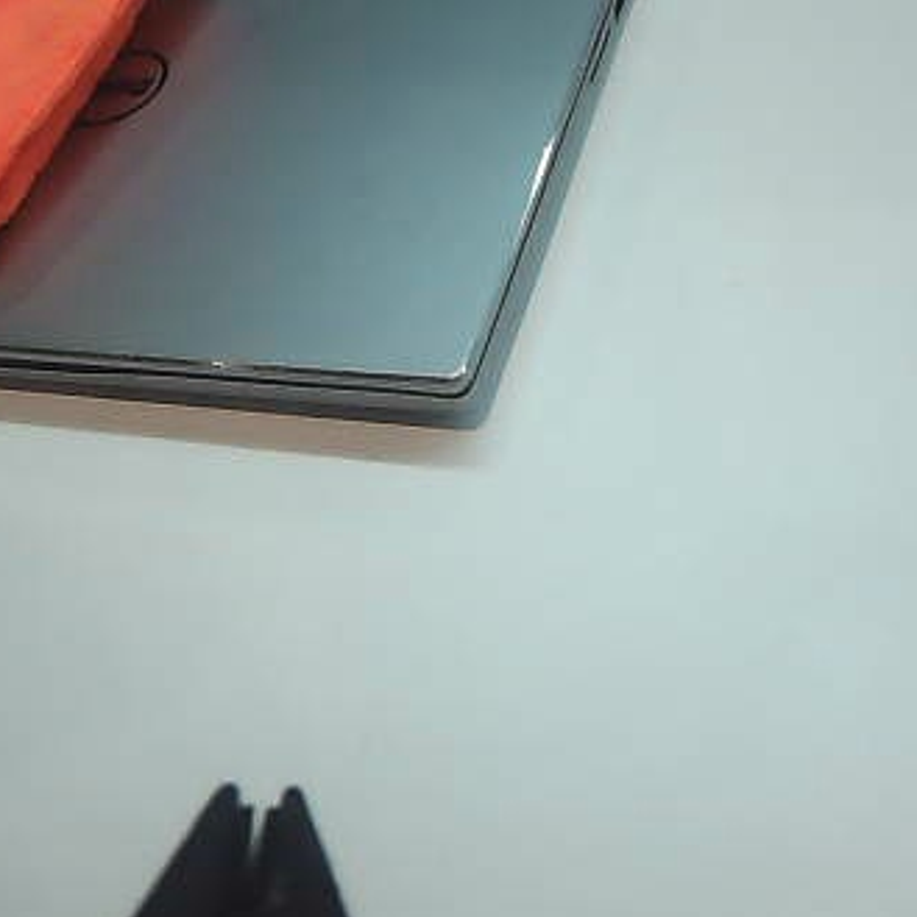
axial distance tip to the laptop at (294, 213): 26.0 cm
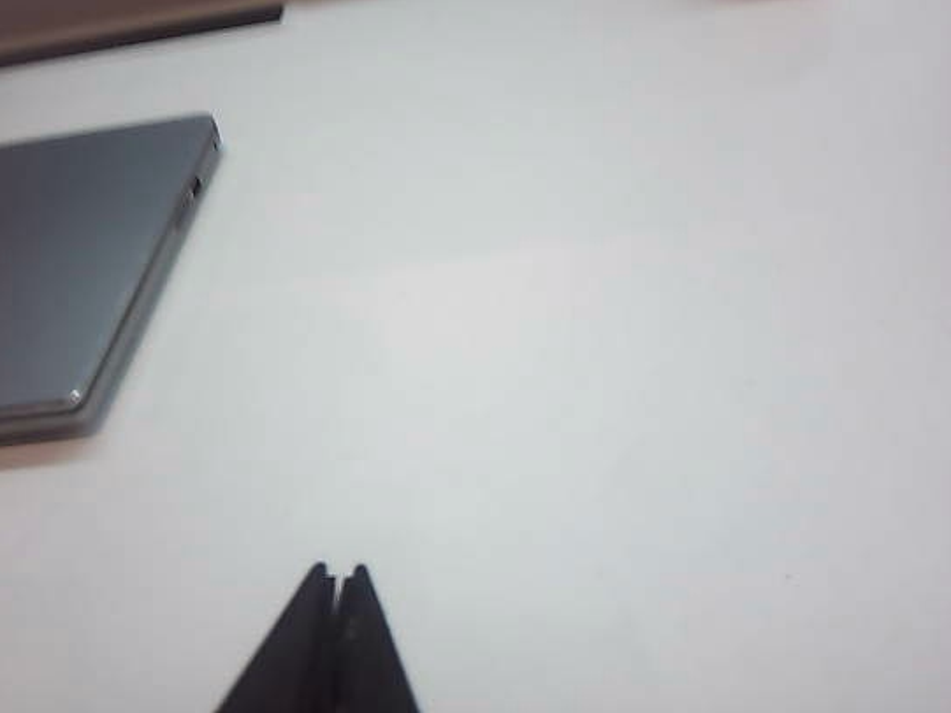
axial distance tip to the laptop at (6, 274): 23.9 cm
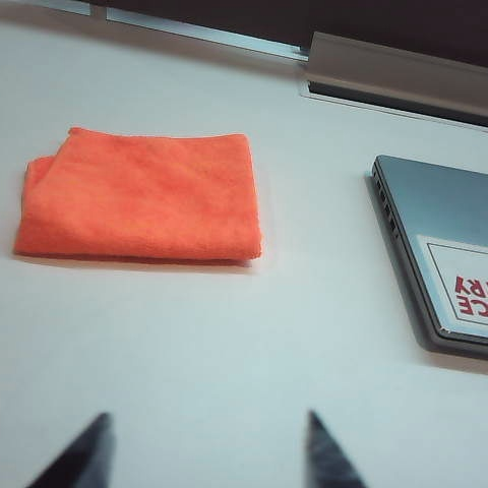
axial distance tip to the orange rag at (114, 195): 24.0 cm
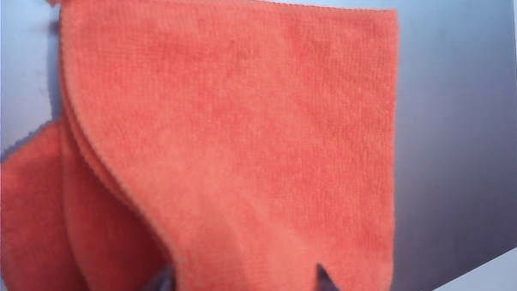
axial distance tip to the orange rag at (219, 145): 7.8 cm
